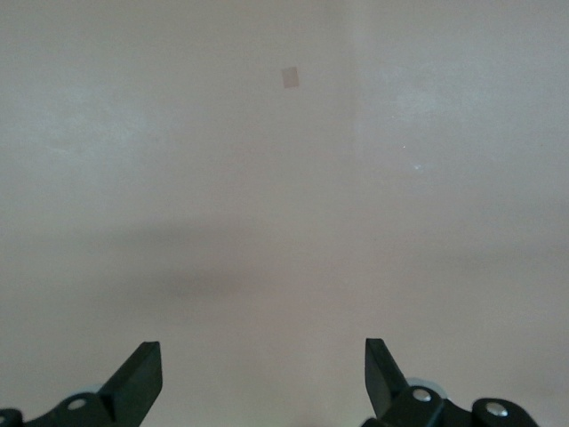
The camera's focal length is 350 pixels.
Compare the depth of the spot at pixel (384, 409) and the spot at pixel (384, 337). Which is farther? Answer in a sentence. Seen from the camera, of the spot at pixel (384, 409) and the spot at pixel (384, 337) the further one is the spot at pixel (384, 337).
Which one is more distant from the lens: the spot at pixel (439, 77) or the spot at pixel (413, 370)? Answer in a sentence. Of the spot at pixel (439, 77) and the spot at pixel (413, 370), the one sitting further away is the spot at pixel (413, 370).
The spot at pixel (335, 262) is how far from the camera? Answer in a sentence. Relative to the camera, the spot at pixel (335, 262) sits at a depth of 585 mm.
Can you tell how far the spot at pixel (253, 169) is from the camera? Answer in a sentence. The distance from the camera to the spot at pixel (253, 169) comes out to 560 mm.
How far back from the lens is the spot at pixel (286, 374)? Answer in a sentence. The distance from the camera to the spot at pixel (286, 374) is 624 mm.
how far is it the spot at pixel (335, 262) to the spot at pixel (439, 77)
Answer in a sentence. Measured point to point, the spot at pixel (335, 262) and the spot at pixel (439, 77) are 336 mm apart.
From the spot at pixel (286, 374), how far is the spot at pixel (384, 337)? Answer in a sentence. The 3D distance between the spot at pixel (286, 374) and the spot at pixel (384, 337) comes to 189 mm.
